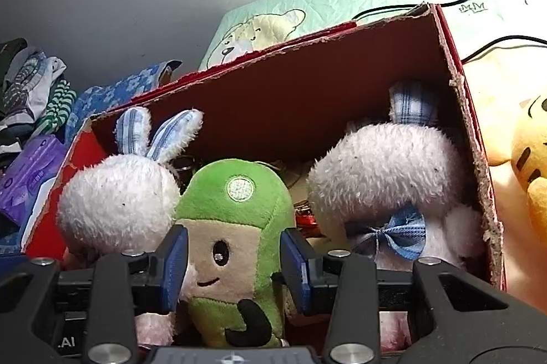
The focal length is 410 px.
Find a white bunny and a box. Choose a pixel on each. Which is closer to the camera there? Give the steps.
White bunny: at (118, 205), depth: about 21.4 cm
Box: at (285, 101), depth: about 28.6 cm
Compare the depths: 21.4 < 28.6
Answer: white bunny
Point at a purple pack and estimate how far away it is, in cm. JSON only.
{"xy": [39, 163], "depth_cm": 60.8}
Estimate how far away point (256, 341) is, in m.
0.197
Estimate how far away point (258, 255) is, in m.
0.215
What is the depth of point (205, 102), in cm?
30.1
